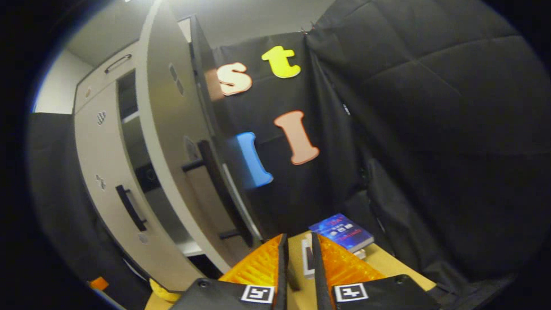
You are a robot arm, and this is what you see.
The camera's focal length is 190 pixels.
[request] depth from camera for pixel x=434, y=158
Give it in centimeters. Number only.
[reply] 48.4
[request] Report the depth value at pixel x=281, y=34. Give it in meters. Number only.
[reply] 0.972
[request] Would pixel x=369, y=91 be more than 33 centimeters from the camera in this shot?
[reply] Yes
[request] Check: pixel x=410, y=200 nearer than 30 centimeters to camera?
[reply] No
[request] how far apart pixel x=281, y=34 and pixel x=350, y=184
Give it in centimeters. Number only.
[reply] 120.7
